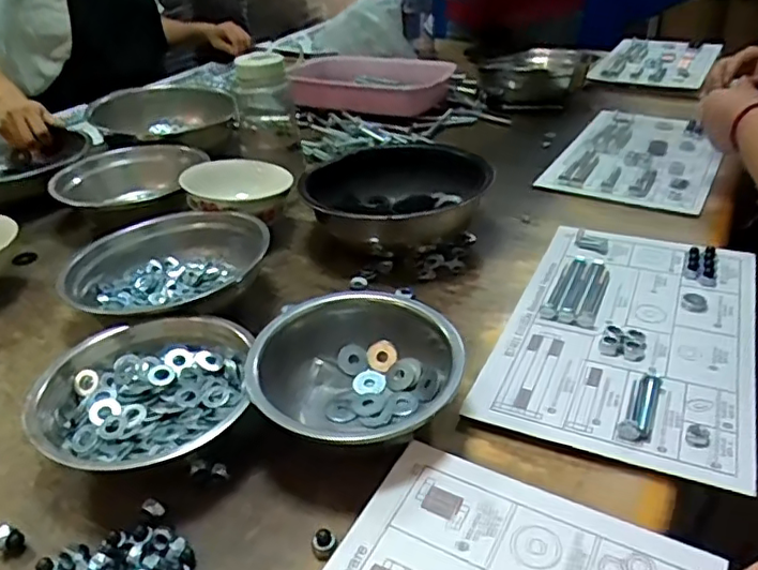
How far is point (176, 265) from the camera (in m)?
0.682
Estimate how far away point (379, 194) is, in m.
0.770
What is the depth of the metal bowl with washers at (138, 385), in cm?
54.2
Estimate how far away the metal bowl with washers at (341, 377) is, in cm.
53.2
